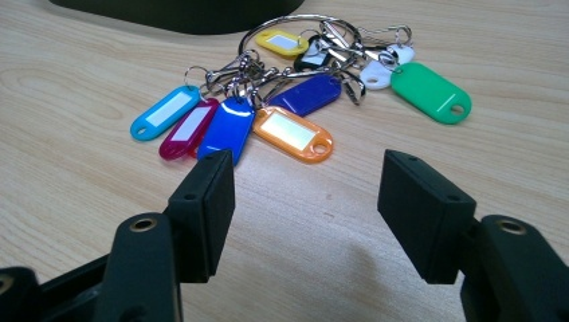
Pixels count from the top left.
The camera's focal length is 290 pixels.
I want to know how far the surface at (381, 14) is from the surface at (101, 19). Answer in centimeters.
24.4
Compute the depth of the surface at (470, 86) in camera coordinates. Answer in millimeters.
176
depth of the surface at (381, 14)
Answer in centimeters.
23.6
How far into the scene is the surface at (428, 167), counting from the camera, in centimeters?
8.6
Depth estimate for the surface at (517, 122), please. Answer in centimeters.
15.6
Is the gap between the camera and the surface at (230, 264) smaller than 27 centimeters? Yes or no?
yes
